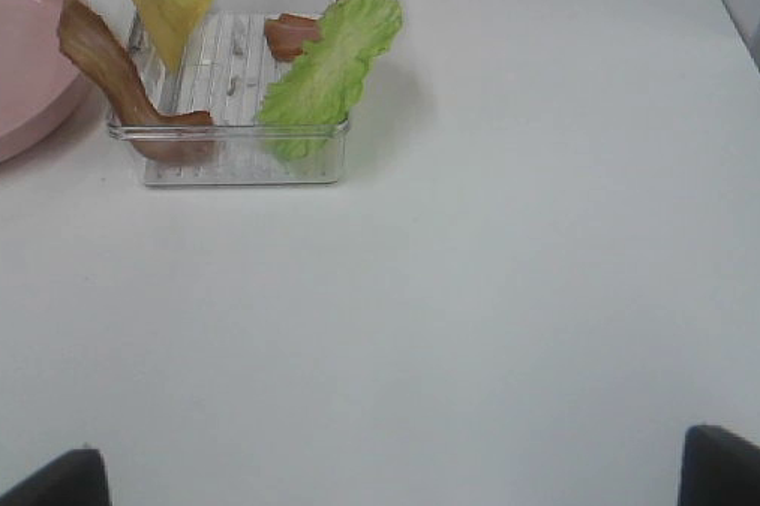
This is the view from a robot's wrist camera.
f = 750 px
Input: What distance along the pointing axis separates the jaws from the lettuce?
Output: Around 35.0 centimeters to go.
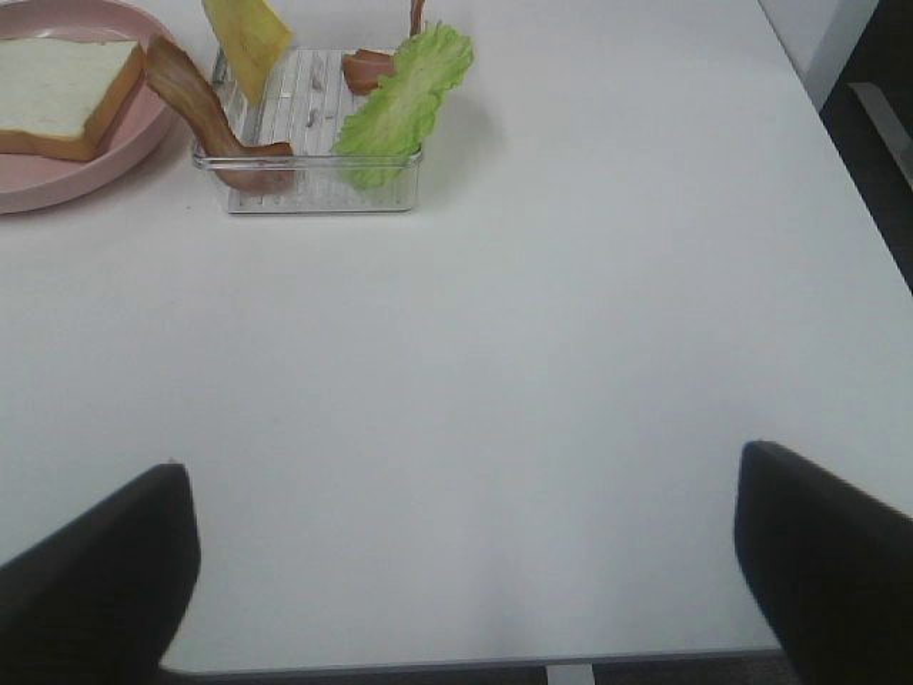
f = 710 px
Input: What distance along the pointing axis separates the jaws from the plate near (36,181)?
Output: Around 35.5 centimeters to go.
